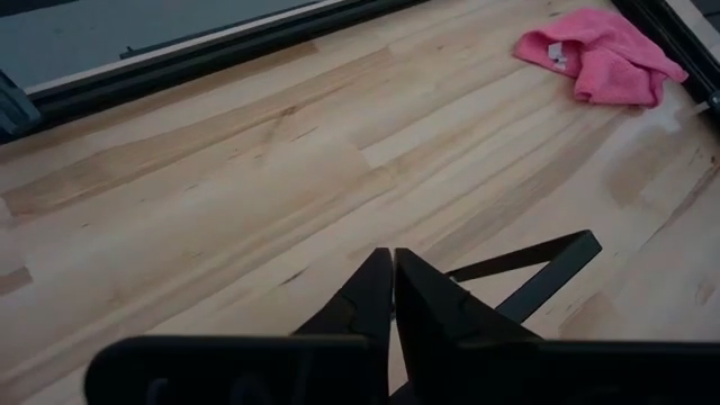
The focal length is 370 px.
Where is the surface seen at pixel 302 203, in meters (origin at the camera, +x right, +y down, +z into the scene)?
(-0.053, -0.003, 0.321)

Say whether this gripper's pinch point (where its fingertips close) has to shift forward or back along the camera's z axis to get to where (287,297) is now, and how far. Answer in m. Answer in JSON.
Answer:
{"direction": "forward", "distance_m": 0.183}

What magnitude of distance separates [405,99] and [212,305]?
274mm

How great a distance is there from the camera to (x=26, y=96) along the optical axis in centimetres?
27.9

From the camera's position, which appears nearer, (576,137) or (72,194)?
(72,194)

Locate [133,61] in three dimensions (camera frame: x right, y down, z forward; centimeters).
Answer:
(-20.0, -12.7, 31.4)

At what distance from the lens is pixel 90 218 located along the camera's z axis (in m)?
0.270

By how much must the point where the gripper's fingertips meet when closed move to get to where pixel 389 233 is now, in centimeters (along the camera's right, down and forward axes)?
(1.5, 0.5, 22.7)

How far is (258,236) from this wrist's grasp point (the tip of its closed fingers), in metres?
0.215

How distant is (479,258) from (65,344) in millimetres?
336

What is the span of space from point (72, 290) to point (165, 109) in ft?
0.520

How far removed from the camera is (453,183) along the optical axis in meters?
0.374

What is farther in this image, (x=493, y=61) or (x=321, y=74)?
(x=493, y=61)

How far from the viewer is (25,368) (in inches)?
9.16

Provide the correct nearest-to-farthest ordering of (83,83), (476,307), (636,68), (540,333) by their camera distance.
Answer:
(476,307) < (83,83) < (540,333) < (636,68)

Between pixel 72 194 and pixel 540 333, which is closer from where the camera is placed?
pixel 72 194

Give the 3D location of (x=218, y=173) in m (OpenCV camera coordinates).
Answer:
(-0.122, -0.028, 0.308)

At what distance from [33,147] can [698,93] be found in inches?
32.02

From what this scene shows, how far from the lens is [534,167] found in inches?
16.30

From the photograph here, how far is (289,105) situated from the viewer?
13.72 inches

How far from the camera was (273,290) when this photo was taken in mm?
291

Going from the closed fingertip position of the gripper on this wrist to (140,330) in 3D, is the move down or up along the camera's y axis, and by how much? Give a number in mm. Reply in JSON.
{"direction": "down", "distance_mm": 69}

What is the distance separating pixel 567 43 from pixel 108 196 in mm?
556

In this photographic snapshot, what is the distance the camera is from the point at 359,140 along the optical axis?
35.8 cm

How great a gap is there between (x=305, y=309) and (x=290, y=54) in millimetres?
249

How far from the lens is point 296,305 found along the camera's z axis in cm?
29.2

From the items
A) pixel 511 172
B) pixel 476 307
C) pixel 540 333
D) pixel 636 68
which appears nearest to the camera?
pixel 476 307
